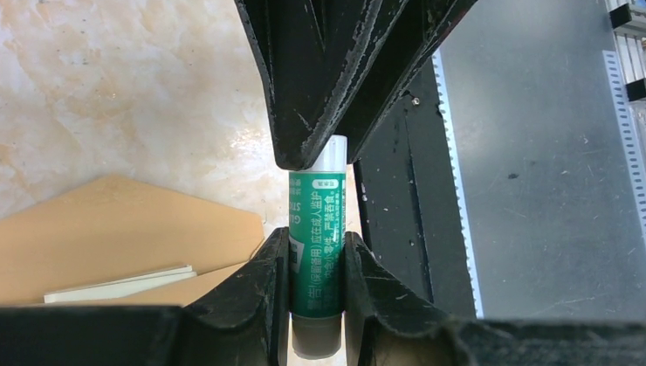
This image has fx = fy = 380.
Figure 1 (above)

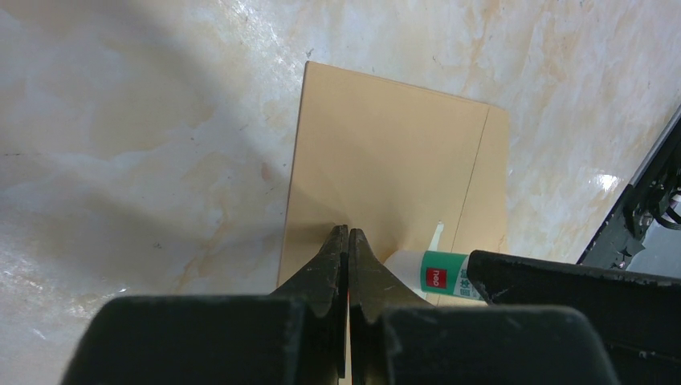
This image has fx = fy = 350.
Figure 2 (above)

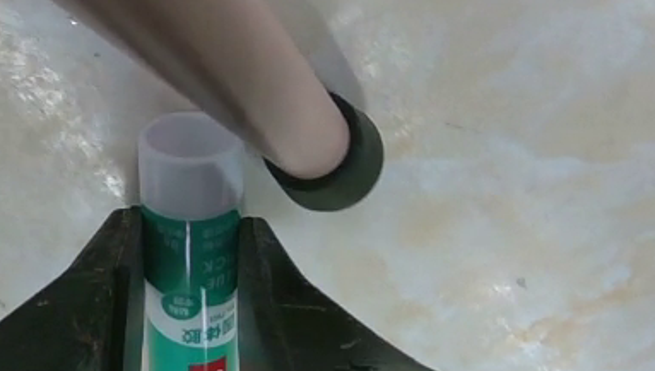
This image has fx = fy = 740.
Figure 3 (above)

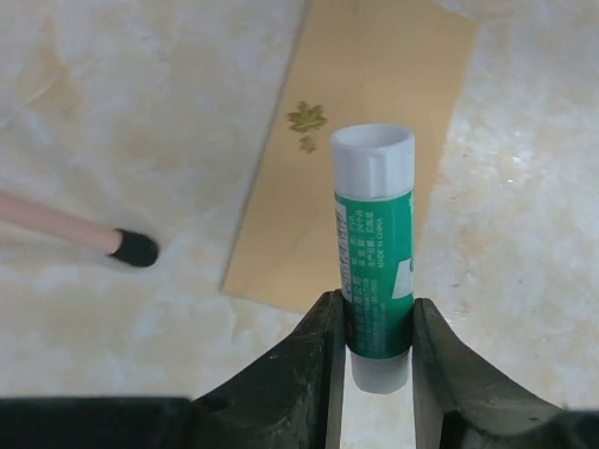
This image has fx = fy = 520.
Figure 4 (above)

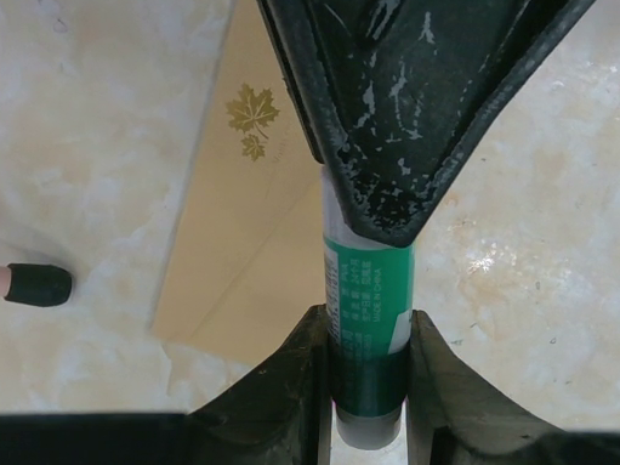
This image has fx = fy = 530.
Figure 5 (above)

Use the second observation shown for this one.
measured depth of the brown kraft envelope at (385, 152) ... 15.2 cm
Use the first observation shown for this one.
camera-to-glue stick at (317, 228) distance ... 12.0 cm
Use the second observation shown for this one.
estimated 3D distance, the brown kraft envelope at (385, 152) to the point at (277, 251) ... 6.3 cm
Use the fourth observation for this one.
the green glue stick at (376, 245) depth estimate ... 12.1 cm
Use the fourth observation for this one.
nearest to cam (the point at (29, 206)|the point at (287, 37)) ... the point at (29, 206)
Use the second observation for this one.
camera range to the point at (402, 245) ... 17.6 cm
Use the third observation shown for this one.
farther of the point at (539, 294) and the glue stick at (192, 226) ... the point at (539, 294)
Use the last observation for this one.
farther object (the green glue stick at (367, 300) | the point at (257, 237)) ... the point at (257, 237)
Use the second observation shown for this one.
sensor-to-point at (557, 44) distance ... 20.4 cm
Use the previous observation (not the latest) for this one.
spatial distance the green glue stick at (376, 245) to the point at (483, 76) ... 26.5 cm
